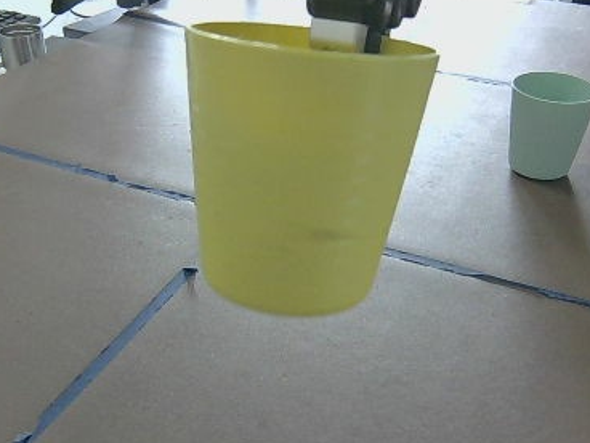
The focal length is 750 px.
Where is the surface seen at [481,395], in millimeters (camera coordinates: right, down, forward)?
(115, 108, 462)

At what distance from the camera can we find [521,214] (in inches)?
25.38

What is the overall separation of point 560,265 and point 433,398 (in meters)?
0.188

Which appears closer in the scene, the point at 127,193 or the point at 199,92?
the point at 199,92

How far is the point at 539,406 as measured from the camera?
45.5cm

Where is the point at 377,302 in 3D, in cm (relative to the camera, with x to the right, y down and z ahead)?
(5.9, 5.8, 53.8)

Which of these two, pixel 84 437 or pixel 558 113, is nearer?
pixel 84 437

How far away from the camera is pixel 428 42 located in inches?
39.96

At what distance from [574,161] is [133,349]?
1.544ft

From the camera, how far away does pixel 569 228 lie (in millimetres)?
627

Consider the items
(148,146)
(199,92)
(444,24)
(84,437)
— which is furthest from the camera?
(444,24)

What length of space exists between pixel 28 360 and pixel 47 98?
0.432 meters

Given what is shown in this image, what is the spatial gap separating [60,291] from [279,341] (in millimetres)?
168

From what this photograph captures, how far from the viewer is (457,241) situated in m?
0.606

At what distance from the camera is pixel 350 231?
0.951ft

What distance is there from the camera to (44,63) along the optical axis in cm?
92.1

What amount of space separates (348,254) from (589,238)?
0.389 metres

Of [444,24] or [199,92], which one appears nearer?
[199,92]

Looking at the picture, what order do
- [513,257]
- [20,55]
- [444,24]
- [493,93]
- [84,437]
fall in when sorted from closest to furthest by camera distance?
[84,437], [513,257], [493,93], [20,55], [444,24]

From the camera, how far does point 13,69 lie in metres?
0.898

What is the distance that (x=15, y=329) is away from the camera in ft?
1.651

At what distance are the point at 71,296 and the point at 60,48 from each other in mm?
532

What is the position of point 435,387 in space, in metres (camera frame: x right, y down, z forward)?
(0.088, 0.104, 0.467)
